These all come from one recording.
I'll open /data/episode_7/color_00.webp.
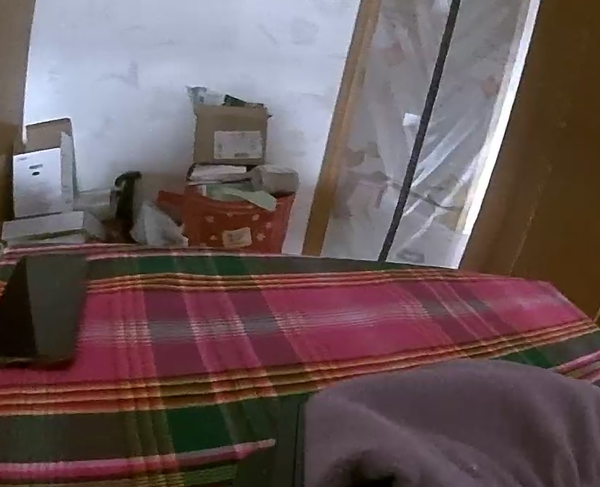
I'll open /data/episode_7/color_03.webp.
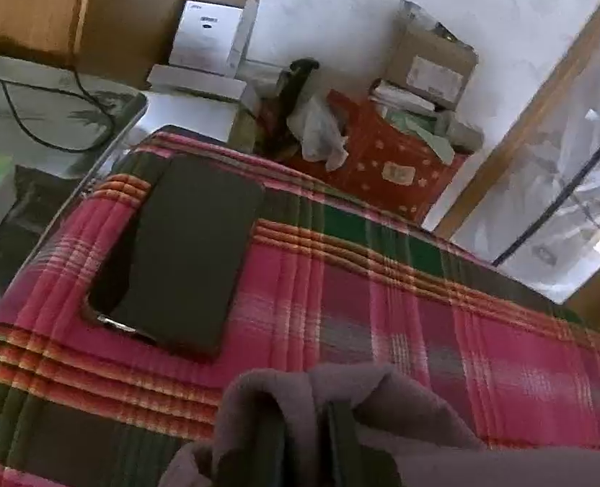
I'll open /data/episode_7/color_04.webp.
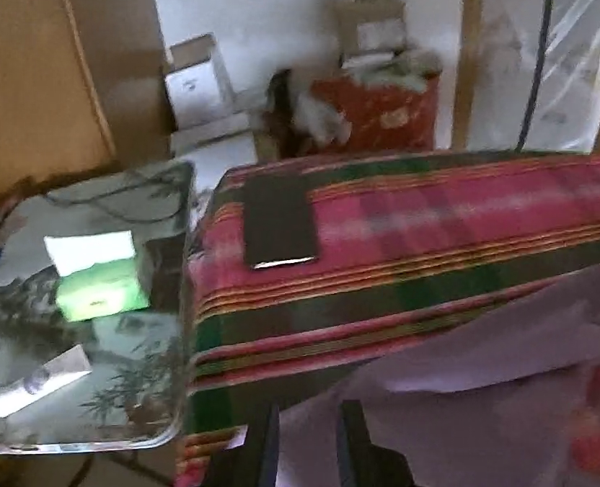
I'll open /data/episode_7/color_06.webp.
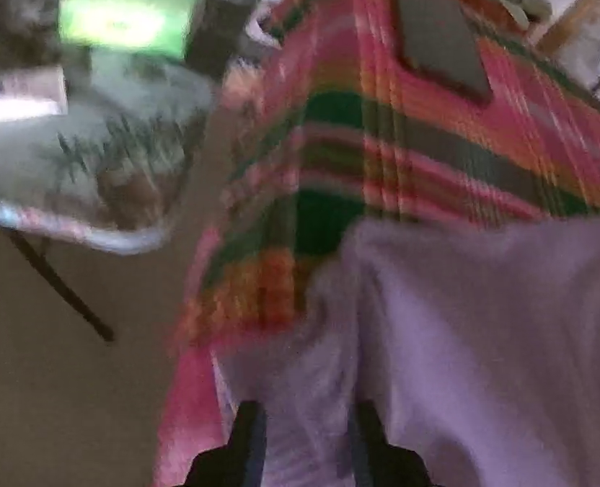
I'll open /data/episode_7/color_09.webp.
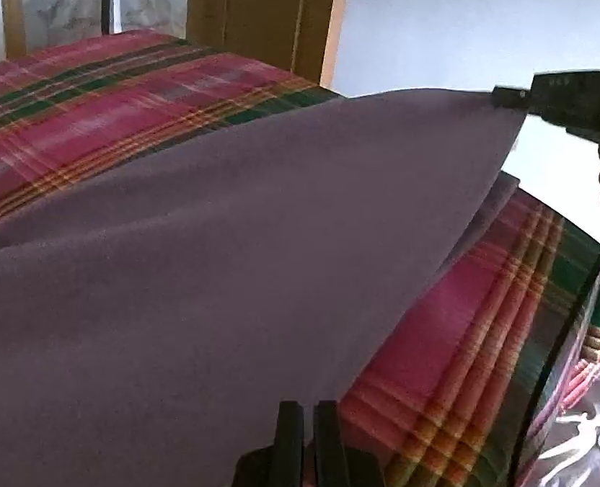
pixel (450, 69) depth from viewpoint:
121.5 cm.
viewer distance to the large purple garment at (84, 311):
17.1 cm.
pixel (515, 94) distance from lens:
33.9 cm.
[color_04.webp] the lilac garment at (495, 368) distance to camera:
31.6 cm.
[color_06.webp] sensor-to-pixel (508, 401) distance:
16.0 cm.
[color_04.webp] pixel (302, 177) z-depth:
56.3 cm.
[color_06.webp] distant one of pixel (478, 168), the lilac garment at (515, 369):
Pixel (478, 168).
